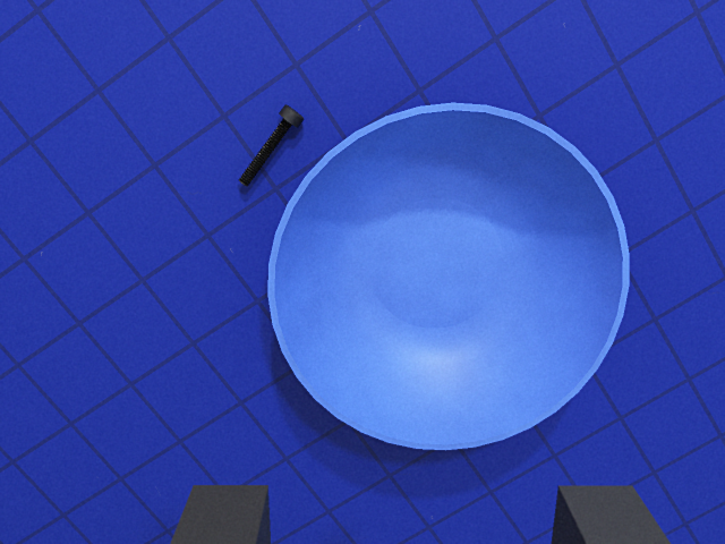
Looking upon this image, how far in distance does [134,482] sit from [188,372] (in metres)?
0.077

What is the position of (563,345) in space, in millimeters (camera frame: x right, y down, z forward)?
(99, 36, 307)

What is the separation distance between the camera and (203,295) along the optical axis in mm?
327

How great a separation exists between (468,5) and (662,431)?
0.255m

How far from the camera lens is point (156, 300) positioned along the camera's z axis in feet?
1.075

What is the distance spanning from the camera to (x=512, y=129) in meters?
0.269

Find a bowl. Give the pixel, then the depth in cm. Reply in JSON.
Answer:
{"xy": [449, 275], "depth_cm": 32.3}

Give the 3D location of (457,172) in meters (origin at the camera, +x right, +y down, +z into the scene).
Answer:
(0.046, -0.048, 0.304)

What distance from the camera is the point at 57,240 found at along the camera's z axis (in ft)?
1.042

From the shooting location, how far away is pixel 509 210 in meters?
0.312

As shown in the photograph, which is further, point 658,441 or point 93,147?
point 658,441

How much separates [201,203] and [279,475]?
16.1cm

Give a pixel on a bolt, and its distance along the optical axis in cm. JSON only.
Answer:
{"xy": [272, 143], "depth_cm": 29.9}

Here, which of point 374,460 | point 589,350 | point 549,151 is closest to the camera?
point 549,151

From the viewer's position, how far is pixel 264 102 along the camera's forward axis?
11.85 inches

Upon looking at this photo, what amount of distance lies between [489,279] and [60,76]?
233 millimetres

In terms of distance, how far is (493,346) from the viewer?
1.072 ft

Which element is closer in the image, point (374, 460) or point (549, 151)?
point (549, 151)

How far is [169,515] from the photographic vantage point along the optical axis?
1.193 feet
